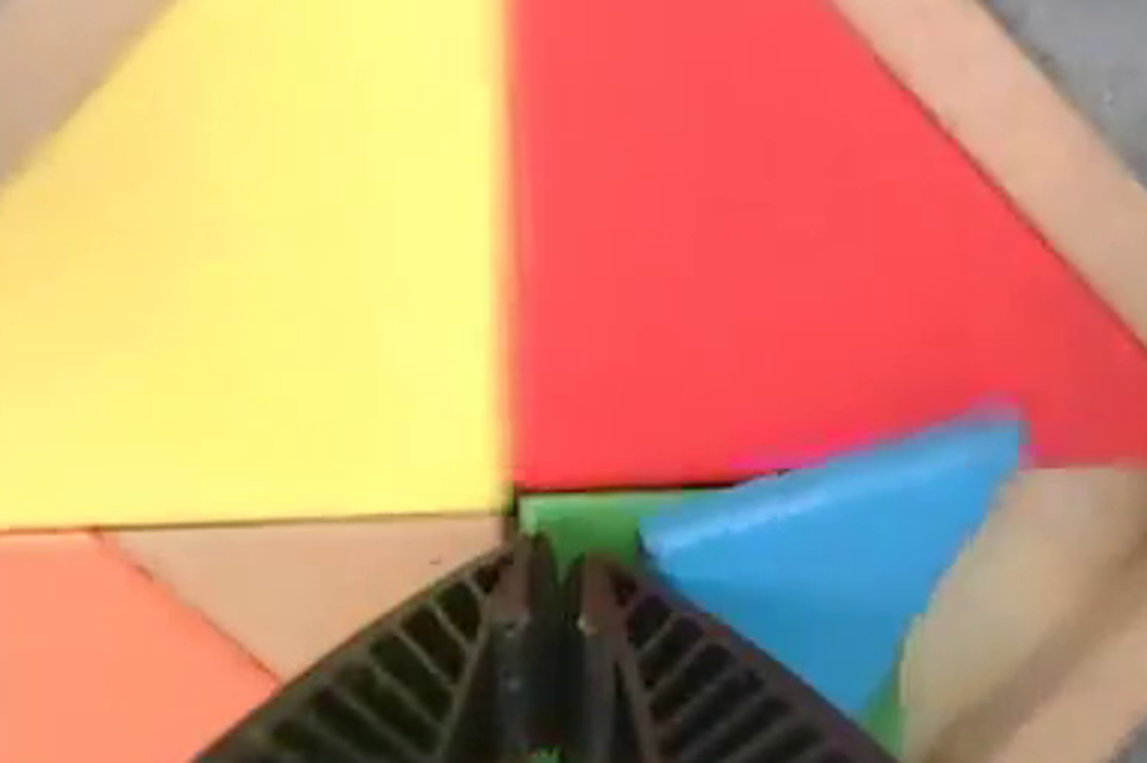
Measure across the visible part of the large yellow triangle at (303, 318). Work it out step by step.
Real size ≈ 5.0 cm
Edges: (82, 109), (497, 501)
Apparent size = √((497 − 82)² + (501 − 109)²) = 571 px
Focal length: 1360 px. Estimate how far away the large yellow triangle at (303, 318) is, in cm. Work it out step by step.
Distance from the camera = focal length × real size ÷ apparent size = 1360 × 5.0 ÷ 571 = 11.9 cm
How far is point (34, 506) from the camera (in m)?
0.124
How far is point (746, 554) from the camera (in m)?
0.127
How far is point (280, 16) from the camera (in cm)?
11.9
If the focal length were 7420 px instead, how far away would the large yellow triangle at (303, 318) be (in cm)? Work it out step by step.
Distance from the camera = focal length × real size ÷ apparent size = 7420 × 5.0 ÷ 571 = 65.0 cm
